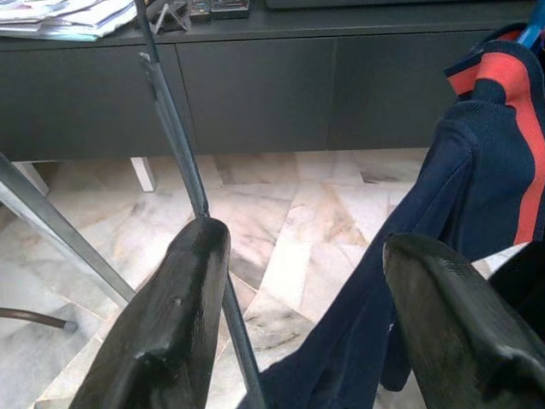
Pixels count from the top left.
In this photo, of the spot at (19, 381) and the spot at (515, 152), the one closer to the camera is the spot at (515, 152).
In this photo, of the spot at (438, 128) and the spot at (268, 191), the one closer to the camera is the spot at (438, 128).
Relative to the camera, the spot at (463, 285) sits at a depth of seven centimetres.
